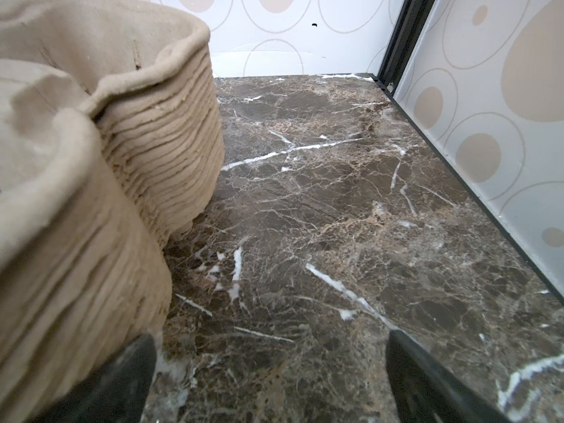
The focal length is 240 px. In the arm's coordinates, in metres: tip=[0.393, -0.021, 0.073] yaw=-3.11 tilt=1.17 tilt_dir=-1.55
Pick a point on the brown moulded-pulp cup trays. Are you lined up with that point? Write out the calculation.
Brown moulded-pulp cup trays: at (41, 183)
Going straight down, the gripper lands at: (267, 373)
Gap right in the picture ~ -0.053 m
Gap up in the picture ~ 0.014 m
Picture right, in the arm's axes = (cos(yaw), sin(yaw)) = (cos(-3.11), sin(-3.11)) = (-1.000, -0.032)
Picture up, in the arm's axes = (-sin(yaw), cos(yaw)) = (0.032, -1.000)
Move = gap right * picture right + gap up * picture up = -0.053 * (-1.000, -0.032) + 0.014 * (0.032, -1.000) = (0.053, -0.012) m
New position = tip + move = (0.393, -0.021) + (0.053, -0.012) = (0.446, -0.033) m
Length of the move = sqrt(0.053**2 + (-0.012)**2) = 0.054 m
Lined up (within 0.02 m)? 0.054 >= 0.02, so no
